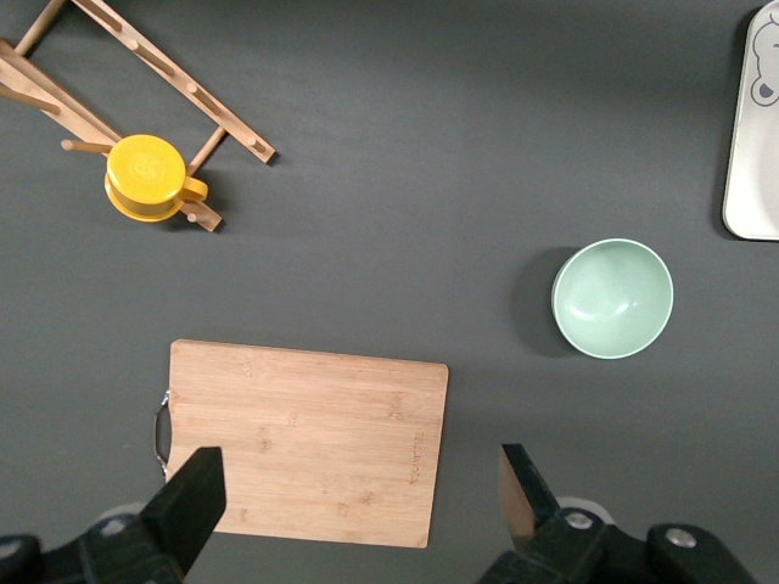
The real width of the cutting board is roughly 33 cm.
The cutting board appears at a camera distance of 57 cm.
